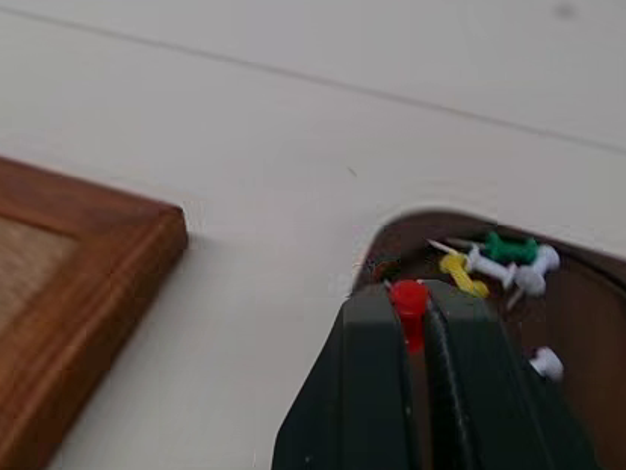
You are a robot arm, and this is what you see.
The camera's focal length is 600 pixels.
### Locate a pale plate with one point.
I can't answer that: there isn't a pale plate in the photo.

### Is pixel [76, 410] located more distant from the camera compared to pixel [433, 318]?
Yes.

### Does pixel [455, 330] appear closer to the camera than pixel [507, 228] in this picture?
Yes.

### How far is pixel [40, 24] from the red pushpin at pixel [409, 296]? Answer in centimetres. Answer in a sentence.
I get 21.1 centimeters.

